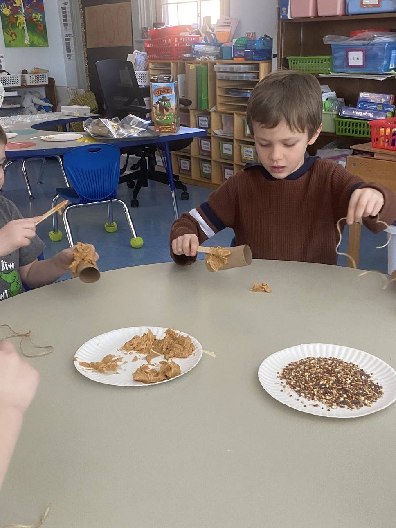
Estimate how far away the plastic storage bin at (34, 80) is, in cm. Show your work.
Endpoints: (21, 79), (49, 78)
Real span ≈ 34.3 cm
Span in pixels = √((49 - 21)² + (79 - 78)²) = 28 px
Focal length ≈ 570 px
Depth = focal length · real span / span in pixels = 570 · 34.3 / 28 = 698.2 cm
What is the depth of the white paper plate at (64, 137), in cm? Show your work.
Endpoints: (40, 138), (83, 136)
Real span ≈ 28.4 cm
Span in pixels = √((83 - 40)² + (138 - 136)²) = 43 px
Depth = focal length · real span / span in pixels = 570 · 28.4 / 43 = 376.5 cm
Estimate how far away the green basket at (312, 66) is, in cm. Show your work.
Endpoints: (287, 66), (332, 64)
Real span ≈ 31.5 cm
Span in pixels = √((332 - 287)² + (66 - 64)²) = 45 px
Depth = focal length · real span / span in pixels = 570 · 31.5 / 45 = 399.0 cm
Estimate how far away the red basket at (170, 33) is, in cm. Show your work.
Endpoints: (148, 35), (192, 28)
Real span ≈ 40.4 cm
Span in pixels = √((192 - 148)² + (35 - 28)²) = 45 px
Depth = focal length · real span / span in pixels = 570 · 40.4 / 45 = 511.7 cm
